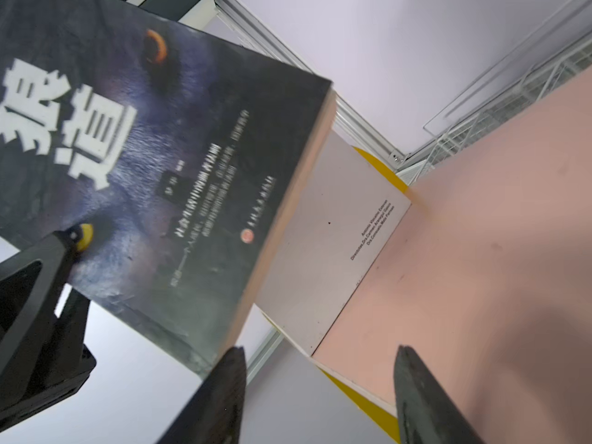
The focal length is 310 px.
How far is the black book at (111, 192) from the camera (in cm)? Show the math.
Real span ≈ 14.3 cm
Opposite edges: (75, 287), (177, 23)
Apparent span = √((177 - 75)² + (287 - 23)²) = 283 px
Distance = focal length · real span / apparent span = 310 · 14.3 / 283 = 15.7 cm
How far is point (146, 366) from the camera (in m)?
0.598
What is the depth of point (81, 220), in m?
0.171
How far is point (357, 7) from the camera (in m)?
0.455
